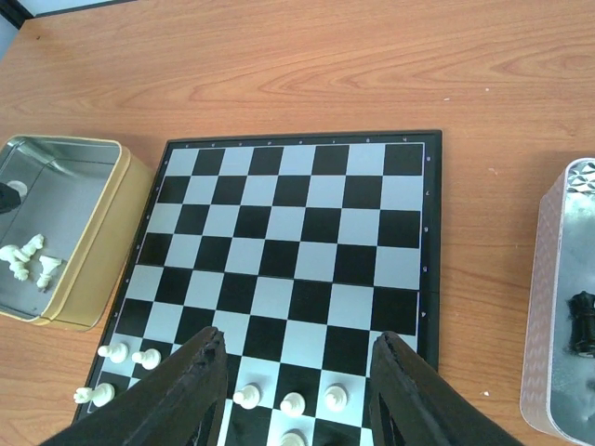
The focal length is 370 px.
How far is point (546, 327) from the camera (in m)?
0.211
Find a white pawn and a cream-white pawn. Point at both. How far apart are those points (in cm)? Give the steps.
White pawn: at (246, 397), depth ≈ 25.8 cm
Cream-white pawn: at (116, 352), depth ≈ 30.2 cm
Offset in the image plane ≈ 11.6 cm
Depth offset = 30.2 − 25.8 = 4.4 cm
Straight-line distance = √(offset in the image plane² + depth offset²) = √(11.6² + 4.4²) = 12.4 cm
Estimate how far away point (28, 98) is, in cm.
54.2
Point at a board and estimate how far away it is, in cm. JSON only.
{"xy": [296, 243], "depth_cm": 30.6}
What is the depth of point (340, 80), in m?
0.385
